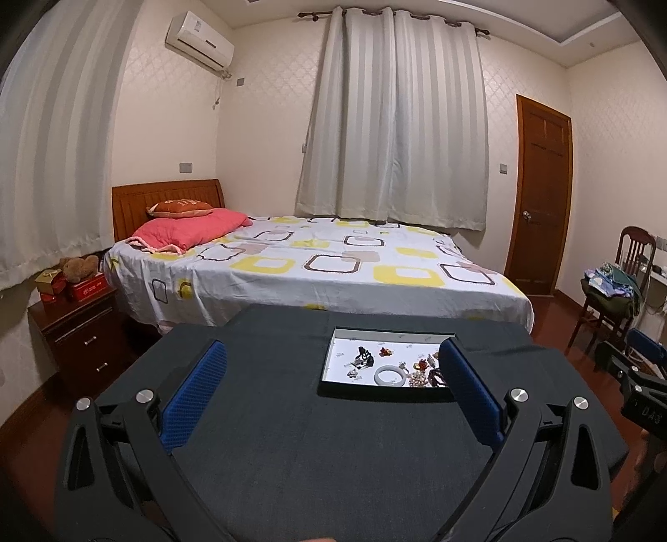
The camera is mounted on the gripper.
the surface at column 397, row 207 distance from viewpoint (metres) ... 2.11
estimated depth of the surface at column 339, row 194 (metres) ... 2.14
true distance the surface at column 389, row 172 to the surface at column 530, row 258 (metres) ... 1.73
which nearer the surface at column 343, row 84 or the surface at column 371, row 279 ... surface at column 371, row 279
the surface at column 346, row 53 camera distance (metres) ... 1.72
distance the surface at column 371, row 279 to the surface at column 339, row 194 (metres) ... 1.42
